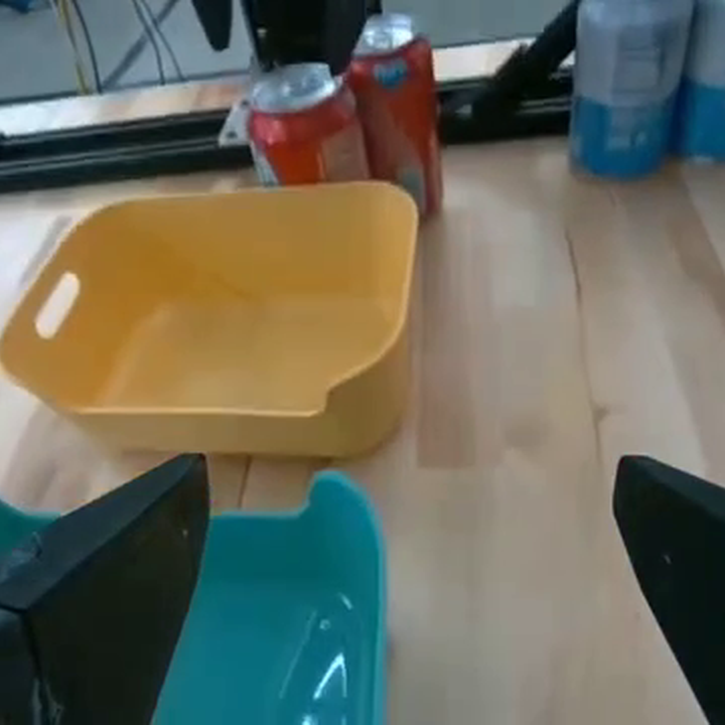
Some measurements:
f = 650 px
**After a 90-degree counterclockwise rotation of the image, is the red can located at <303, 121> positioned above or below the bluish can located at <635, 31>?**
Below

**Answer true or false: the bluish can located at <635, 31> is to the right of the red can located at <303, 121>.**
True

